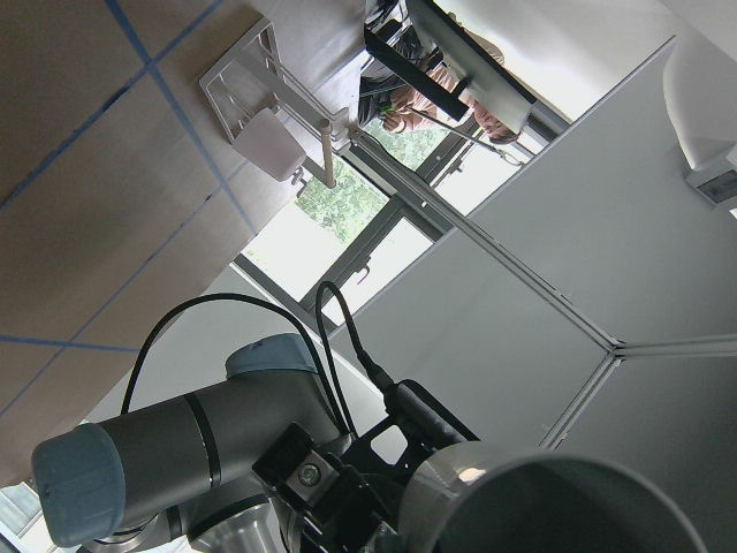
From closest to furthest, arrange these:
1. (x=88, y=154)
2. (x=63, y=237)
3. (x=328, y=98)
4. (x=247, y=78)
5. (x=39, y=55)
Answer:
(x=39, y=55)
(x=88, y=154)
(x=63, y=237)
(x=247, y=78)
(x=328, y=98)

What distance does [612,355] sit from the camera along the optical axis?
1.362 metres

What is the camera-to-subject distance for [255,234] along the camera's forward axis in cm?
138.1

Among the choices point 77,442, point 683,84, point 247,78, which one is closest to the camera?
point 77,442

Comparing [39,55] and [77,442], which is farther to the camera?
[39,55]

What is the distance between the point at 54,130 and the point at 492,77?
72.8cm

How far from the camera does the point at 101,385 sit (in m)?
1.237

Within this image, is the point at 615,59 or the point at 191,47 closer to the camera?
the point at 191,47

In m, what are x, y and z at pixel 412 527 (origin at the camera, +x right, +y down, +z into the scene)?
(0.017, 0.094, 0.204)

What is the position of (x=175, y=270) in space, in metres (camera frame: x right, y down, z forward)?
(-0.401, -0.020, 1.110)

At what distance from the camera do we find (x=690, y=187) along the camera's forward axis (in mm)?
2438

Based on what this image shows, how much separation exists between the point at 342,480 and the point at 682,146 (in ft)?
8.867

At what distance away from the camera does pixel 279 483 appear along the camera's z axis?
0.804 feet

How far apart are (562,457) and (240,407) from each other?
11.83 inches

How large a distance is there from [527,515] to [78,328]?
913 millimetres

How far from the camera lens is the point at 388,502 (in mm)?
306

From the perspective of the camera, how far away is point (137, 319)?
3.714 feet

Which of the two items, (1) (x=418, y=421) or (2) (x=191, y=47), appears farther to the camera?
(2) (x=191, y=47)

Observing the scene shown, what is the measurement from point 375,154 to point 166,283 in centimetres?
63.1

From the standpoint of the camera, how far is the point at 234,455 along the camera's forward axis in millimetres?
423

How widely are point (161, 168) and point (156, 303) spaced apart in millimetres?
450

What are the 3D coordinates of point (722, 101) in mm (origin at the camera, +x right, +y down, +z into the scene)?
(1425, -716, 2147)

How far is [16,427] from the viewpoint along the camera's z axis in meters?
1.012
